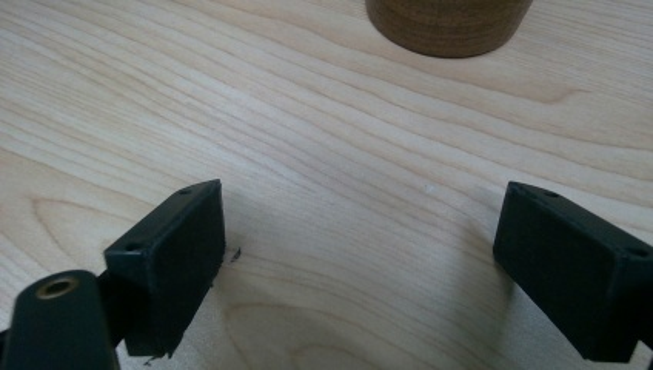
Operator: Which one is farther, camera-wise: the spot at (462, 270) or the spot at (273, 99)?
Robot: the spot at (273, 99)
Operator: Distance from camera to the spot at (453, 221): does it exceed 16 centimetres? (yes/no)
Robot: no
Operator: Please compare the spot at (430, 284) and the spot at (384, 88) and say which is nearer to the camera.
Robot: the spot at (430, 284)
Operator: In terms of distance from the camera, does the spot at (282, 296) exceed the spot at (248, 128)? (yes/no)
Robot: no
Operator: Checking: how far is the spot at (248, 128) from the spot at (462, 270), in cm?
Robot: ~8.5 centimetres
